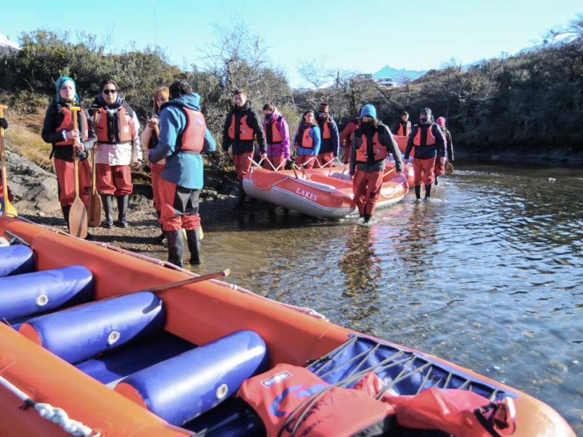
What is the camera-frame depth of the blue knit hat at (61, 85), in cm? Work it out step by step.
Edge pixels: (67, 76), (67, 102)
Actual span across the view ≈ 29.9 cm
Apparent span = 102 - 76 = 26 px
Focal length ≈ 480 px
Distance = focal length × actual span / apparent span = 480 × 29.9 / 26 = 552.0 cm
